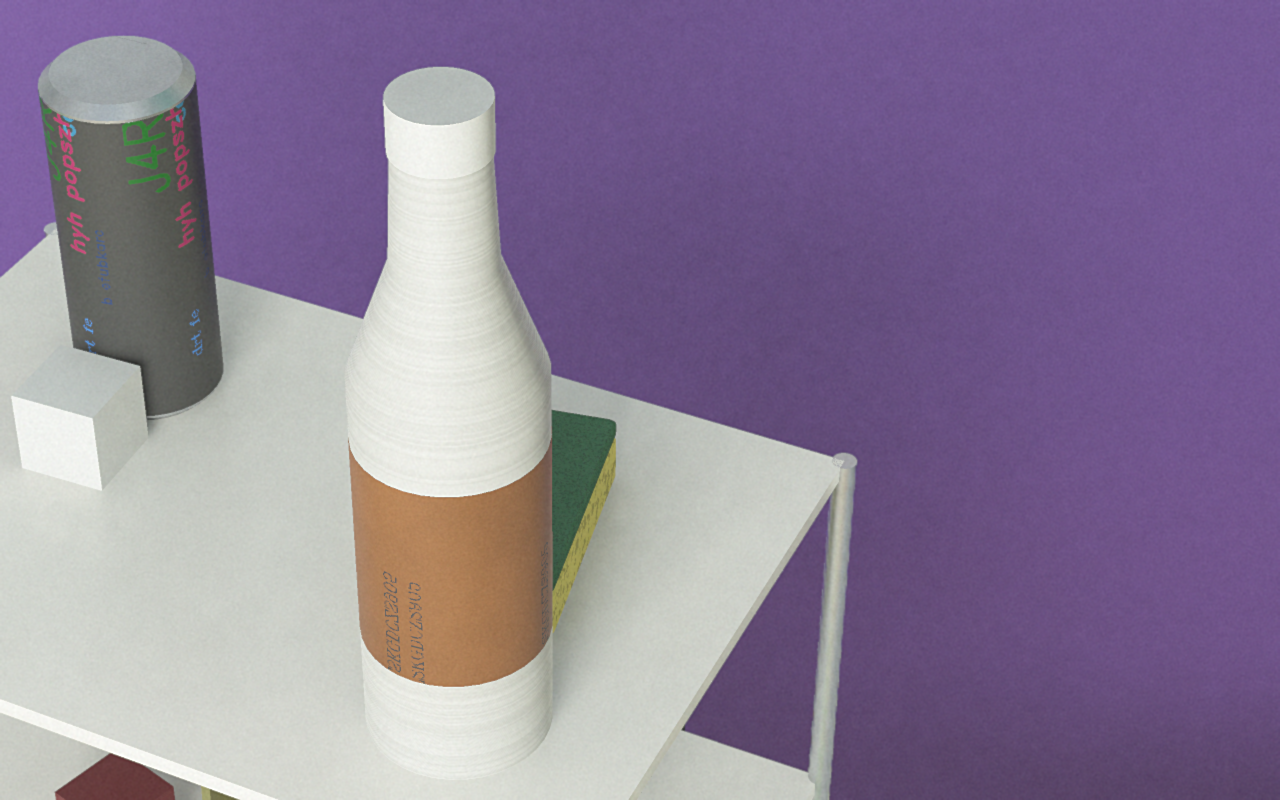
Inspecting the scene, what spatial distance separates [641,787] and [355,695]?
0.325 feet

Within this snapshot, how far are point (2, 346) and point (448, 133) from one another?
35.9 cm

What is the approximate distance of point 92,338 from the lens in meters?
0.98

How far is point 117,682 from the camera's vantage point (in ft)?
2.94

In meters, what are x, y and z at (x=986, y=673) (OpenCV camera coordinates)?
(0.219, 0.173, 1.747)

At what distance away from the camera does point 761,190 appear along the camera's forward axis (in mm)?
1505

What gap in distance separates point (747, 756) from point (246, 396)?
0.25 metres

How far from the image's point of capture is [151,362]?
0.98m

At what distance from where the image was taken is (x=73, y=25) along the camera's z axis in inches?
55.26

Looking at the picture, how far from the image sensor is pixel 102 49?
0.95 metres

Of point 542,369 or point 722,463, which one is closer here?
point 542,369

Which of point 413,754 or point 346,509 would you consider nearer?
point 413,754

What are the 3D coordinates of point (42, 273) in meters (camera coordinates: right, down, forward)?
(-0.232, -0.049, 1.076)

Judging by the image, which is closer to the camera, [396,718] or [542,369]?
[542,369]

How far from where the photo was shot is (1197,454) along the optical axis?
165.1 centimetres

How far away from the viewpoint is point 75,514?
0.96m

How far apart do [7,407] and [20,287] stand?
7.5 cm
